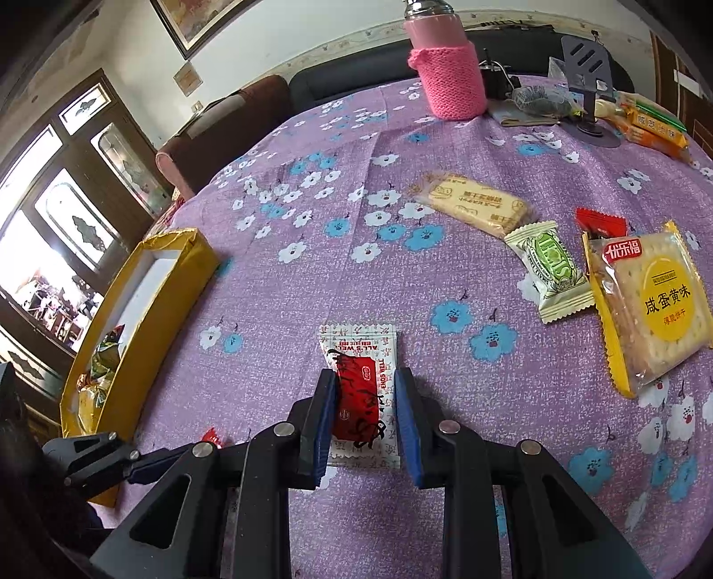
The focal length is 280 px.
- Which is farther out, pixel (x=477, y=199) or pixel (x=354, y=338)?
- Pixel (x=477, y=199).
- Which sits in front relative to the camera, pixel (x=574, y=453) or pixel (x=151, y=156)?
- Pixel (x=574, y=453).
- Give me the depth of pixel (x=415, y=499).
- 94 millimetres.
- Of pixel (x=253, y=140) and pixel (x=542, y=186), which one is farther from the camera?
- Pixel (x=253, y=140).
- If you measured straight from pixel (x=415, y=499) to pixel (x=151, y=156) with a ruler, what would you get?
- 3706 millimetres.
